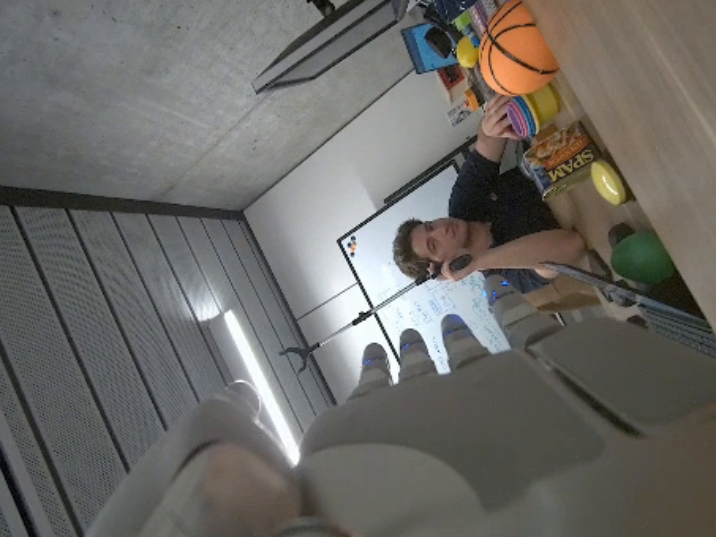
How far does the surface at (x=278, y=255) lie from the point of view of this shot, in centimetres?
261.9
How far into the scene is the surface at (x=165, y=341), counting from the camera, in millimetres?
1555
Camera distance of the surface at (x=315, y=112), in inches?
82.6
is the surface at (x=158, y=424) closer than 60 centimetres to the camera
No
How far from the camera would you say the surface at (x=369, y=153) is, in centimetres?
239.3
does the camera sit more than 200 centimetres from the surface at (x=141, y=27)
No
